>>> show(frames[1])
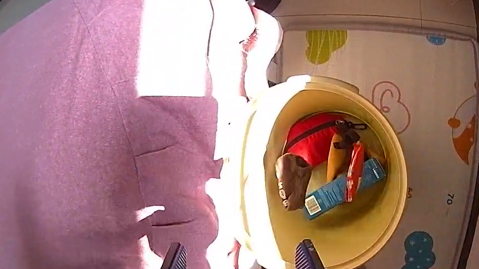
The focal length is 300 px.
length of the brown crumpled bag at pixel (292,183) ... 11.5 cm
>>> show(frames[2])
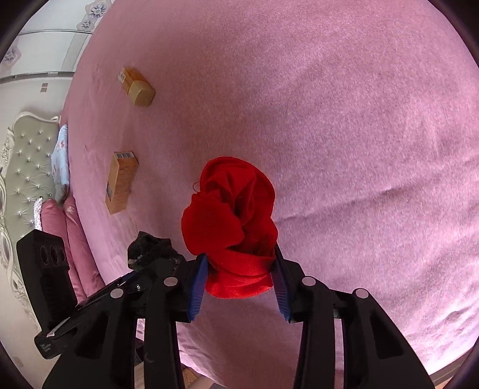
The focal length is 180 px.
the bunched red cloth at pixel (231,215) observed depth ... 9.7 cm
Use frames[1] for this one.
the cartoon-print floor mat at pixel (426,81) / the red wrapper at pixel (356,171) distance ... 26.4 cm
